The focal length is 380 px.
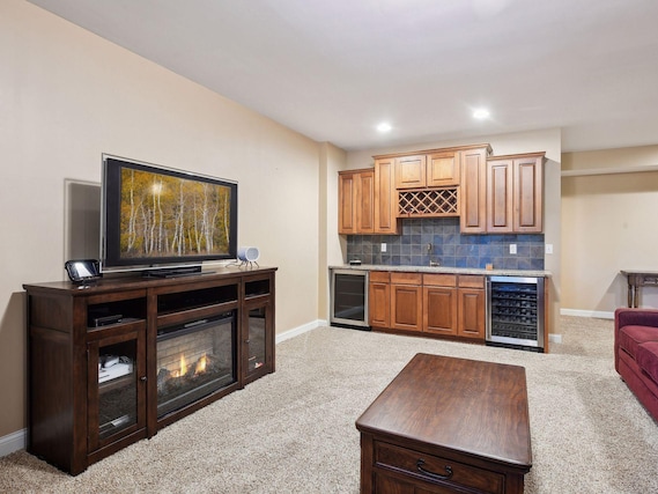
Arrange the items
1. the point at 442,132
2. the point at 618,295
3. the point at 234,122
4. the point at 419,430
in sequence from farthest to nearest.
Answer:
the point at 618,295, the point at 442,132, the point at 234,122, the point at 419,430

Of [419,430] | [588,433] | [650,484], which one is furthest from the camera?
[588,433]

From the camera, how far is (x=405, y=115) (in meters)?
4.26

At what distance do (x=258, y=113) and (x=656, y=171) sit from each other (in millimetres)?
5942

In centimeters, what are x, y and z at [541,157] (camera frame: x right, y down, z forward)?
(249, -104, 449)

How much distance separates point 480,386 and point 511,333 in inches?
104

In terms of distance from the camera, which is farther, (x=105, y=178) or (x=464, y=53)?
(x=464, y=53)

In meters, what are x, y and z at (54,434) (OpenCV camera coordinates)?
(-1.51, 1.03, 2.08)

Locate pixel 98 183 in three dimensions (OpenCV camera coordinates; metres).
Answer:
(-1.62, -0.45, 2.66)

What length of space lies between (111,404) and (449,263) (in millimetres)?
4334

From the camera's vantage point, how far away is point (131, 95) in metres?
2.89

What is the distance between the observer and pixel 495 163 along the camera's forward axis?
4.70m

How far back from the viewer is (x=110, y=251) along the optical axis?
7.68 ft

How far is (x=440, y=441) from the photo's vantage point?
58.3 inches

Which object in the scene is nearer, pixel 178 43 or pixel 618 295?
pixel 178 43

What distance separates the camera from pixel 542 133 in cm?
477

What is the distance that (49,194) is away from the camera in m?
2.38

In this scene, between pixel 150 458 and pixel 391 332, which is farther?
pixel 391 332

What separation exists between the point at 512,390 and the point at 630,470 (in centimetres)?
78

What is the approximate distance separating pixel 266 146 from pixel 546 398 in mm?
3634

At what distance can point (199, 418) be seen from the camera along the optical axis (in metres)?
2.64

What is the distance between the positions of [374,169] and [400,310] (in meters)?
2.00

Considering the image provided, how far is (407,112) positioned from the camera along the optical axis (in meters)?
4.19
